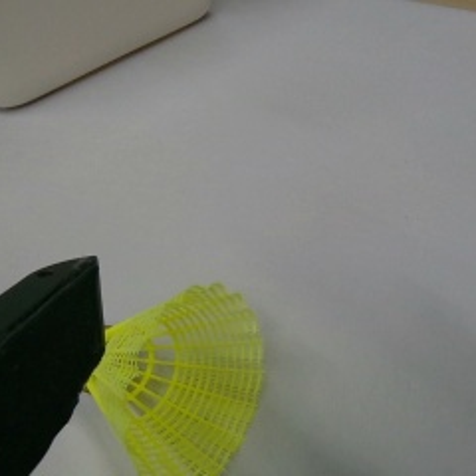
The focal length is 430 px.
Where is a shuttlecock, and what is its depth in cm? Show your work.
Location: (187, 387)
Opposite edges: (113, 426), (262, 353)
Size in pixels = sqrt((262 - 113)^2 + (426 - 353)^2) = 166 px
True size ≈ 6.3 cm
Distance from the camera = focal length * true size / size in pixels = 430 * 6.3 / 166 = 16.3 cm
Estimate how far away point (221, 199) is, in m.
0.246
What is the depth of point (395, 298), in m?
0.185
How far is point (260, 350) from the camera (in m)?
0.177
